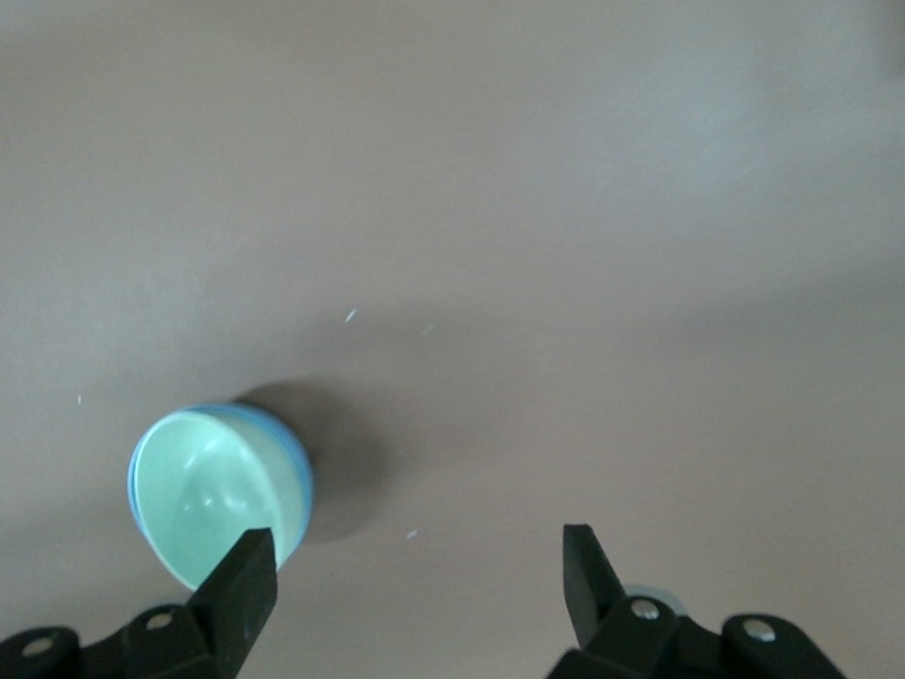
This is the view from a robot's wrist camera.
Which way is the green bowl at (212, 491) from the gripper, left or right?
Left, judging by the image.
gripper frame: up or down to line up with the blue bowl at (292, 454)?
In the gripper's own frame, pointing straight at the blue bowl at (292, 454) requires the gripper to move down.
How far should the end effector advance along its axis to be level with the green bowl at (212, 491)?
23.7 cm.
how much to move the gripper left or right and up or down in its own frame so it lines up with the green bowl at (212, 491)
You'd move 16.9 cm to the left and 8.0 cm down.
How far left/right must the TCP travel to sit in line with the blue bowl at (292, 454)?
10.1 cm to the left, roughly.
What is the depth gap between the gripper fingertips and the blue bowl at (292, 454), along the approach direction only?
21.2 cm ahead.
